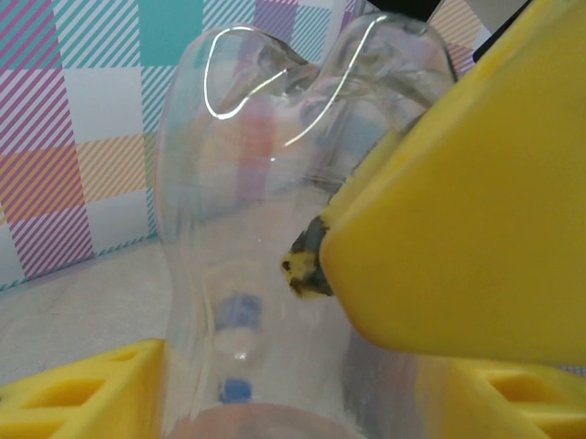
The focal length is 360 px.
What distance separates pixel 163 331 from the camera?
1.429 ft

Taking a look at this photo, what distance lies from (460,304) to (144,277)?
1.682ft

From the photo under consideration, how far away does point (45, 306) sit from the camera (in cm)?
43.2

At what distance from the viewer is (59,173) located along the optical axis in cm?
43.7

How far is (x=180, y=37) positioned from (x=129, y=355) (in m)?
0.471

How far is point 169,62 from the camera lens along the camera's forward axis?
1.521 ft

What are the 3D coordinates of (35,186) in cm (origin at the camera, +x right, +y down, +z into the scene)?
(-30.0, -4.1, 42.3)

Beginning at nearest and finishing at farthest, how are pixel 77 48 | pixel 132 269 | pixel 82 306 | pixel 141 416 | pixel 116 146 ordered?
1. pixel 141 416
2. pixel 77 48
3. pixel 82 306
4. pixel 116 146
5. pixel 132 269

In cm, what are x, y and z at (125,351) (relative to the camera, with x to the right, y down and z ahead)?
(-3.7, 3.0, 8.1)

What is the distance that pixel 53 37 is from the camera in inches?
14.24

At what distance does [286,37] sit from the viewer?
0.581 m

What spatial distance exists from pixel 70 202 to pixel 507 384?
515 millimetres

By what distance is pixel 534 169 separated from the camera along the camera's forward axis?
34 millimetres

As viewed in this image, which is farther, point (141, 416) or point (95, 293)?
point (95, 293)

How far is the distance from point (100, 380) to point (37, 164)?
0.438 metres

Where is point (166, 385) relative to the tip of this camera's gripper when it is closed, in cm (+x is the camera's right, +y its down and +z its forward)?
(-3.0, 0.4, -0.7)

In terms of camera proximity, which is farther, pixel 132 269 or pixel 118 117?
pixel 132 269

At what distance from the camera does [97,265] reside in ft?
1.639

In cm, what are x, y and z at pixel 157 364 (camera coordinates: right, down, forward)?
(-2.9, 3.2, 7.9)

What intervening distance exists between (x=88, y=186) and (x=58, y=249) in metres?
0.099

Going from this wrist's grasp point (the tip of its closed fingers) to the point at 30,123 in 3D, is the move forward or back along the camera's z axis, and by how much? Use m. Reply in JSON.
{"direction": "forward", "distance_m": 0.294}

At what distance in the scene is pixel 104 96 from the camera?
428 mm

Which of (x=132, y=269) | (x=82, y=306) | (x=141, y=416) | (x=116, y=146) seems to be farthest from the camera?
(x=132, y=269)

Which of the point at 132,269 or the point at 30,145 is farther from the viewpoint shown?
the point at 132,269

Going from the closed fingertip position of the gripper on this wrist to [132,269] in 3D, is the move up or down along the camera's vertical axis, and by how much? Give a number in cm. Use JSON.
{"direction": "down", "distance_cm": 3.4}

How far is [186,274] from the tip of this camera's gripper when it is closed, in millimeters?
454

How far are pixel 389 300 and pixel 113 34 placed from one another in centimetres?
46.6
